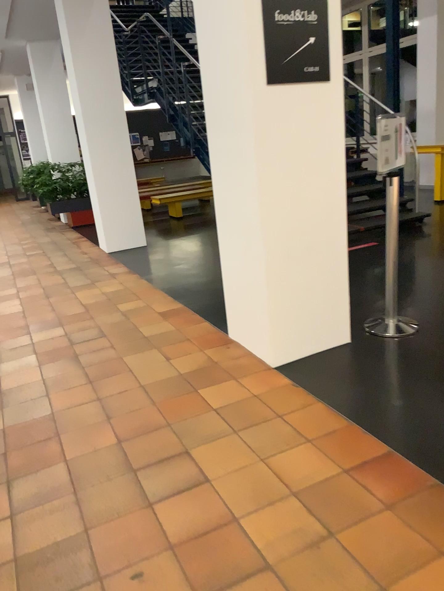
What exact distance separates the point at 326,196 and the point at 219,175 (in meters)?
0.65

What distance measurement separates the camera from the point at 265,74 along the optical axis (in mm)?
2533

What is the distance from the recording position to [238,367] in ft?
9.89

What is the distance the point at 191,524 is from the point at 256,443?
21.0 inches

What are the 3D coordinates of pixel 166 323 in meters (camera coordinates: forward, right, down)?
(3.88, -0.43, 0.27)

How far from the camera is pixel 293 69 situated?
8.48ft

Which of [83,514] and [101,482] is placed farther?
[101,482]

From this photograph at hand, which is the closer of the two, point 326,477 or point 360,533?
point 360,533

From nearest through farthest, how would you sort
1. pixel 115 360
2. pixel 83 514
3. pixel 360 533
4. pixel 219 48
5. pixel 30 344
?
1. pixel 360 533
2. pixel 83 514
3. pixel 219 48
4. pixel 115 360
5. pixel 30 344

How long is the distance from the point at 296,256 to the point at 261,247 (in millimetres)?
258

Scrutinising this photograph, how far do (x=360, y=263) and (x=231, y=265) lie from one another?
6.27ft

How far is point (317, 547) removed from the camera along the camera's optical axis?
64.4 inches

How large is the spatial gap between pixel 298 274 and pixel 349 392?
743 mm

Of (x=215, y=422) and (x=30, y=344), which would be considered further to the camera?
(x=30, y=344)

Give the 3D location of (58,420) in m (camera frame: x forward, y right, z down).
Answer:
(2.62, -0.87, 0.70)

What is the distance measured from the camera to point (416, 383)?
259 cm

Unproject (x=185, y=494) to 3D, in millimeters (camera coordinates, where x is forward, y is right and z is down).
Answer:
(1954, -144, 819)

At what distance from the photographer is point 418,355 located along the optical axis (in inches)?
113

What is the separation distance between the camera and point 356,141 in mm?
2859

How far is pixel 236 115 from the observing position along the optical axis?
2.69 meters

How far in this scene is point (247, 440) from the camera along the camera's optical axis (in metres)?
2.25

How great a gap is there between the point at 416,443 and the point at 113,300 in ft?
10.2

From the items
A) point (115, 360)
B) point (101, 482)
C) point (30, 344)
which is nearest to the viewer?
point (101, 482)
